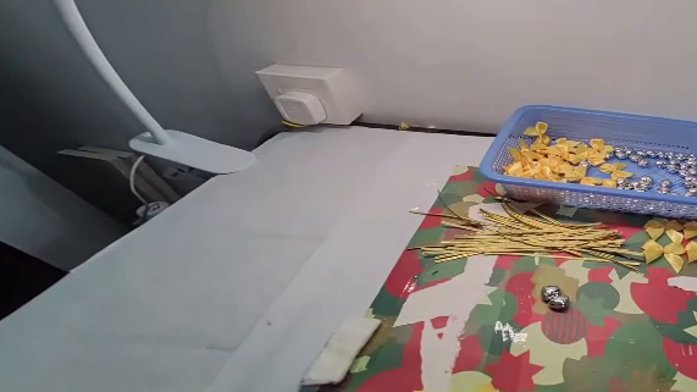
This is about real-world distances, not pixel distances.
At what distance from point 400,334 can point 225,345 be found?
0.392 ft

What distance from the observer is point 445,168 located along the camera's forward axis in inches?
19.34

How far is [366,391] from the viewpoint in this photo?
307 millimetres

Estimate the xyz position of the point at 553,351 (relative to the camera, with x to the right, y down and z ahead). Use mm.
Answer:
(133, 156, 272)

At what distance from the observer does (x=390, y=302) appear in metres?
0.357

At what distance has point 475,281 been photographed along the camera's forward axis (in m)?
0.344

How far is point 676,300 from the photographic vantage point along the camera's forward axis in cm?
25.8

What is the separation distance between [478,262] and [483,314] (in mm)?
63

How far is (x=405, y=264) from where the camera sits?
1.261 ft

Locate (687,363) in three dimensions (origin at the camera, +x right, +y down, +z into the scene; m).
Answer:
(0.220, 0.171, 0.222)

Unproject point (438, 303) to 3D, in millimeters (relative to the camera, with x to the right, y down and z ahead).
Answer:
(63, 116, 340)

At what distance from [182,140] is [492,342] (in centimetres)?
47.8

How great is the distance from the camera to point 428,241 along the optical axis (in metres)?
0.395

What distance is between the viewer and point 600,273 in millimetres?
305

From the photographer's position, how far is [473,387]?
0.280 meters

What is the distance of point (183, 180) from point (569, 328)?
0.504 metres

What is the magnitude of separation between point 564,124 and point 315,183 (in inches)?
11.97

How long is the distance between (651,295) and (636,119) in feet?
0.971
